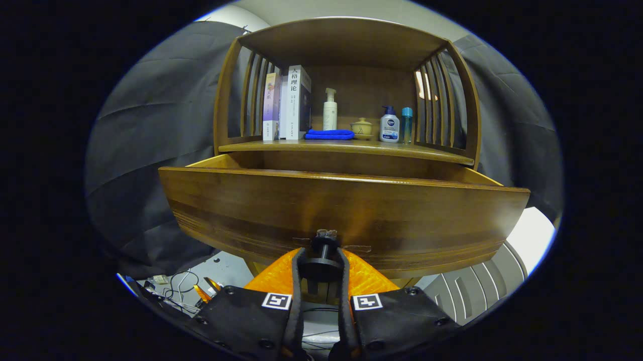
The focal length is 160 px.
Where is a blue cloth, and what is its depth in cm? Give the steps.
Pixel: (342, 134)
Opposite edges: (305, 134), (354, 134)
Apparent size = 354 - 305 = 49 px
Actual size ≈ 13.6 cm
Distance = focal length * actual size / apparent size = 160 * 13.6 / 49 = 44.4 cm
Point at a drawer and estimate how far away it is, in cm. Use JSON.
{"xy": [420, 214], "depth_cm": 12.6}
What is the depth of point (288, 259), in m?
0.119
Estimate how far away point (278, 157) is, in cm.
41.2
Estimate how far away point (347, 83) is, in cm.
50.3
